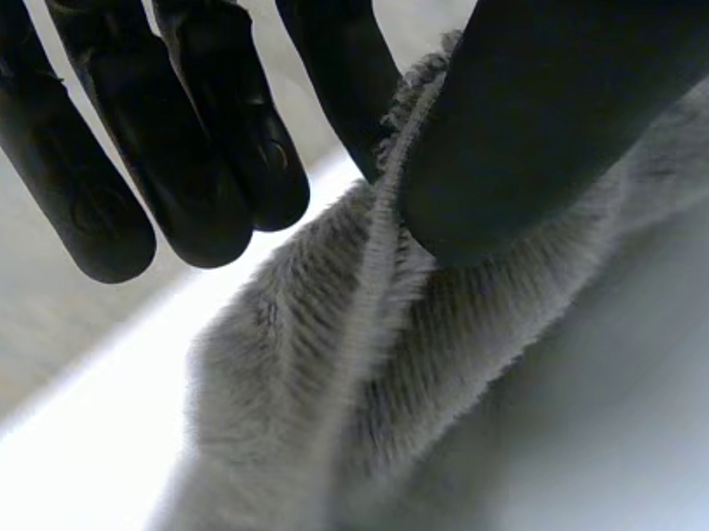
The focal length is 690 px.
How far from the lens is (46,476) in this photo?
45.4 cm

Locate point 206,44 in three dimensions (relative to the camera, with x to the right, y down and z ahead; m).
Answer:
(-0.029, -0.044, 0.133)

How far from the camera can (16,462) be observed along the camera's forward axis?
0.504 m

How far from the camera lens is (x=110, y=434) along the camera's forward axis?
1.478 feet

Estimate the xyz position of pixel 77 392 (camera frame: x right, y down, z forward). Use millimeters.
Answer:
(-232, 107, 551)

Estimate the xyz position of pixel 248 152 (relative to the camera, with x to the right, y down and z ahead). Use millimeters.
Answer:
(-21, -22, 133)

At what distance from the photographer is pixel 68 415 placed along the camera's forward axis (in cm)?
51.8

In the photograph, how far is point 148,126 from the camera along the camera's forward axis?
12.4 cm

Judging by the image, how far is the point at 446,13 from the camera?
0.722 metres

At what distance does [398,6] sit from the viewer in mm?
695

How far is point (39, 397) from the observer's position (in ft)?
1.938

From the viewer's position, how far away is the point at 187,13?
5.24 inches
